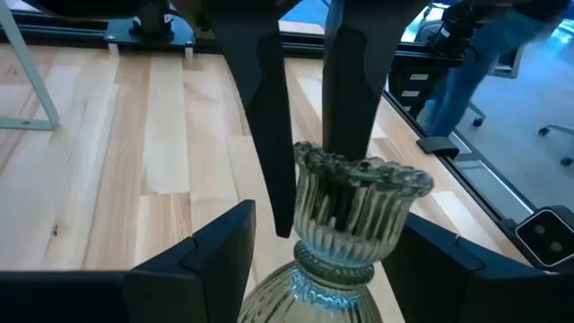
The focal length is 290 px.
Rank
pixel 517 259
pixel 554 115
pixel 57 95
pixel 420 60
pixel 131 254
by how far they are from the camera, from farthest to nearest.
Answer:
pixel 554 115, pixel 420 60, pixel 57 95, pixel 517 259, pixel 131 254

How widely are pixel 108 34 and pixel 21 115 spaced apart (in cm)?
17.9

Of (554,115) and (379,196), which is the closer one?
(379,196)

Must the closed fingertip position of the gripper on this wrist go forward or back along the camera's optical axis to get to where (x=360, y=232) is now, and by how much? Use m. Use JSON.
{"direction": "back", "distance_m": 0.035}

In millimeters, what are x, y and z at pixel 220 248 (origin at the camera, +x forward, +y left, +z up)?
(68, 16, -20)

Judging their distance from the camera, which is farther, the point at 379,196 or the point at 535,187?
the point at 535,187

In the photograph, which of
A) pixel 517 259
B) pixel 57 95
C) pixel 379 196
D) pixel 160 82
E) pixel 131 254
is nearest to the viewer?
pixel 379 196

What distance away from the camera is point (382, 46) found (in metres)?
0.076

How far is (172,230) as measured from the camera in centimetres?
25.0

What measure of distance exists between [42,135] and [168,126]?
0.122 meters

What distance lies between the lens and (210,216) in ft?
0.875

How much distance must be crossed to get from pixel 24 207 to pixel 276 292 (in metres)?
0.265

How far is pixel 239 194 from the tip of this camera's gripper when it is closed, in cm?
19.2

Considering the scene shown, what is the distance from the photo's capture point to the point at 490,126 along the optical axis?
2.238 meters

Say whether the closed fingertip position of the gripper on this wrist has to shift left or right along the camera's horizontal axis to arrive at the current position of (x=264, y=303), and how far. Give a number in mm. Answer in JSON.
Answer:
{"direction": "left", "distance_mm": 17}

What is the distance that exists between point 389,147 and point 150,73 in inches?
14.00

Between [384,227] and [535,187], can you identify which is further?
[535,187]

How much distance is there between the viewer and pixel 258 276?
235 mm

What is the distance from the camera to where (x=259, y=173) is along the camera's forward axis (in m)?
0.317

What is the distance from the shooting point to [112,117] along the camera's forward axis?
337mm

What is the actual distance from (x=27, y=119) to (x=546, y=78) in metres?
4.295

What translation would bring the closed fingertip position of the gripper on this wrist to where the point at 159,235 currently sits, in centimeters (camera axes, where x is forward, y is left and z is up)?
(13.5, 12.0, -4.0)

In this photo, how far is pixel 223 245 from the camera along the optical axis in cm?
7.0

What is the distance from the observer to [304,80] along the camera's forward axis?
1.598 ft

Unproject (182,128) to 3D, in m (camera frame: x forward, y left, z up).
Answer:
(0.345, 0.127, 0.043)

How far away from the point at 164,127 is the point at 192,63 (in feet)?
0.555

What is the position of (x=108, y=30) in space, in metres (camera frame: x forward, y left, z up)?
(0.429, 0.271, 0.200)
